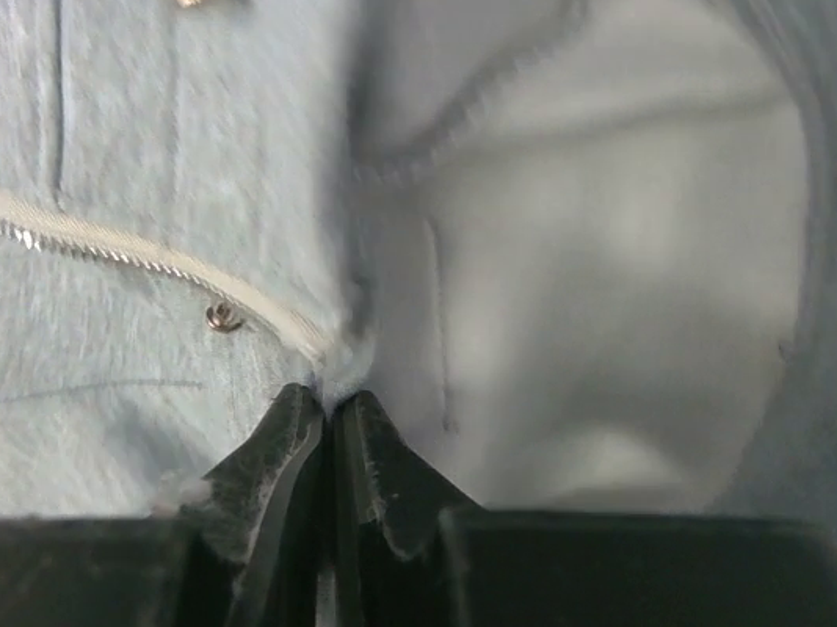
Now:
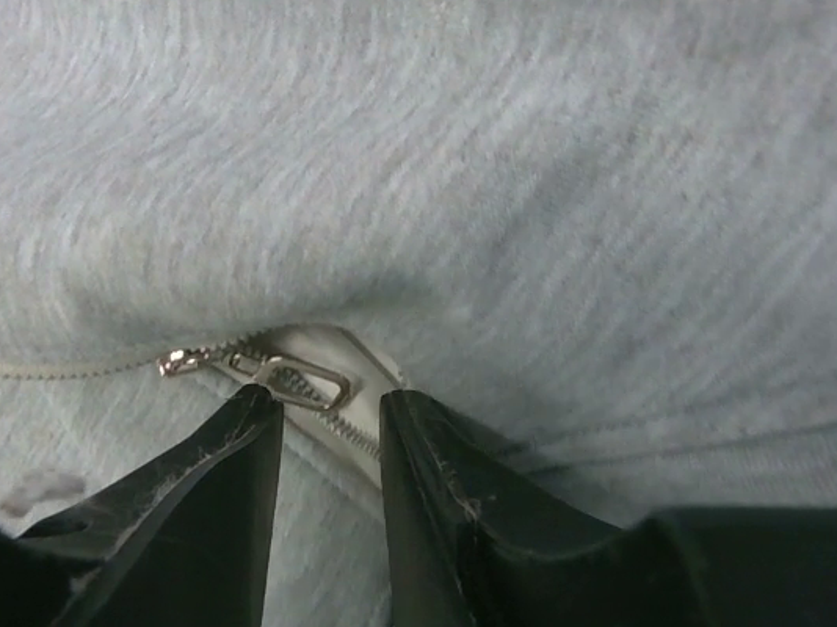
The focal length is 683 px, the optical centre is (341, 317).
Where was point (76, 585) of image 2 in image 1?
on the gripper
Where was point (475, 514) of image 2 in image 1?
on the gripper
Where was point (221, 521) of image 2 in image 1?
on the gripper
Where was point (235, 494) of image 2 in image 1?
on the gripper
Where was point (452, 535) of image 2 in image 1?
on the gripper
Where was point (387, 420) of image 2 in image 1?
on the gripper
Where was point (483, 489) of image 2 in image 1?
on the gripper
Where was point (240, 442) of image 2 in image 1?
on the gripper
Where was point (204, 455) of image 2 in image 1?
on the gripper
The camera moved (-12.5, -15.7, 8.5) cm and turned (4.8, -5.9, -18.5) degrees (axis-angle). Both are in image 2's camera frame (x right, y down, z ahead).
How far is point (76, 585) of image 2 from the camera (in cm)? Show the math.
Same point in image 1: it moves with the camera, so can't triangulate
Estimated depth ≈ 4.5 cm
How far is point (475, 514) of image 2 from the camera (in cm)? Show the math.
Same point in image 1: it moves with the camera, so can't triangulate
Estimated depth ≈ 7.8 cm
